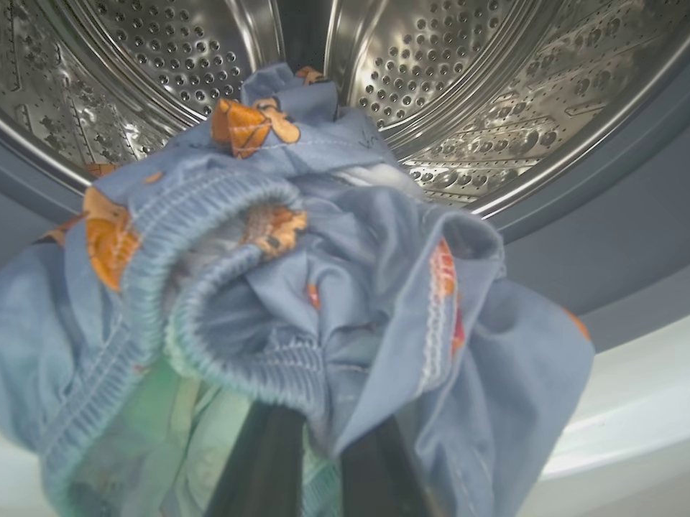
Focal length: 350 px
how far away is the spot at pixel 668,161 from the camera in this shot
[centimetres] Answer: 12 cm.
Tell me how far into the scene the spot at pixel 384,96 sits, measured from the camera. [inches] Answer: It's about 16 in away.
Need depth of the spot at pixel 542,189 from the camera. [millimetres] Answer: Estimated at 155 mm.
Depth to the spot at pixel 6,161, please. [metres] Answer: Its depth is about 0.13 m.
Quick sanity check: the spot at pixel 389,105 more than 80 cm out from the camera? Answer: Nope
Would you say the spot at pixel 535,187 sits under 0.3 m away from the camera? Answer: Yep
